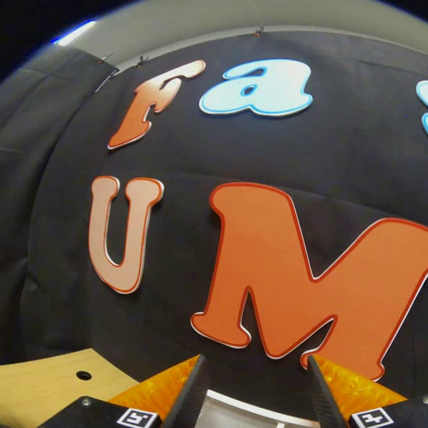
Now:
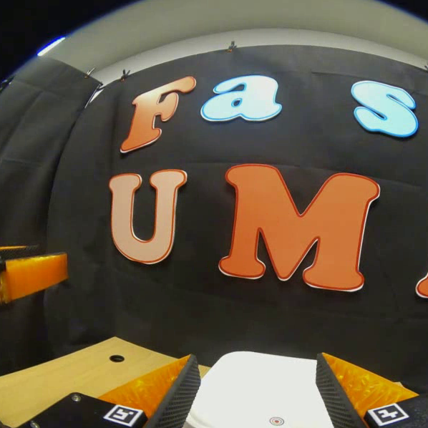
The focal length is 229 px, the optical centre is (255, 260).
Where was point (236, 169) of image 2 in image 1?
[227, 190]
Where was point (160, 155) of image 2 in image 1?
[143, 157]
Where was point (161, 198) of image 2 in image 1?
[133, 215]
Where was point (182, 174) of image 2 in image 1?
[158, 187]
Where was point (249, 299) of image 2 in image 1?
[224, 366]
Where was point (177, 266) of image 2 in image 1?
[146, 304]
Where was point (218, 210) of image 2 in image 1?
[196, 246]
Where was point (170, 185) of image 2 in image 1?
[144, 200]
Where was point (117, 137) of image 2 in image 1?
[111, 130]
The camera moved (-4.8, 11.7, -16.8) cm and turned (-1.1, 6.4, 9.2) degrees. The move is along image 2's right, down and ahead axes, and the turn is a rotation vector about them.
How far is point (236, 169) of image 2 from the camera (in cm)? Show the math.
Same point in image 1: (227, 190)
Lens distortion: too large to triangulate
Depth: about 47.2 cm
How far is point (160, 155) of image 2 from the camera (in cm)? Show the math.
Same point in image 1: (143, 157)
Lens distortion: too large to triangulate
Depth: about 51.3 cm
